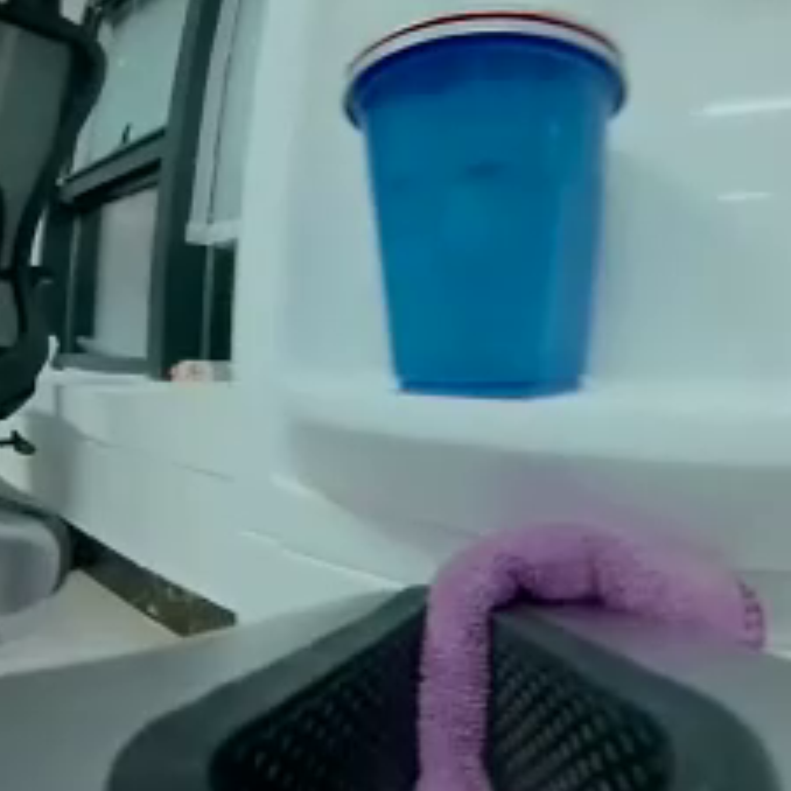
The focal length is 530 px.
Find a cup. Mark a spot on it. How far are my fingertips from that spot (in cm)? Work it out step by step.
Where the fingertips would meet: at (433, 571), depth ≈ 10.7 cm
Cup: at (484, 218), depth ≈ 10.6 cm
Forward = object depth - fingertip depth = 10.6 - 10.7 = -0.1 cm
Right of the fingertips ≈ 1.1 cm
Down from the fingertips ≈ -7.4 cm
Distance = √(forward² + right² + down²) = √((-0.1)² + 1.1² + (-7.4)²) = 7.5 cm
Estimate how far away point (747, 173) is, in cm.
13.3
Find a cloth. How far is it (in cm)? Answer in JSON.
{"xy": [470, 778], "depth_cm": 9.0}
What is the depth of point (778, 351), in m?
0.13
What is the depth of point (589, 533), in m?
0.10
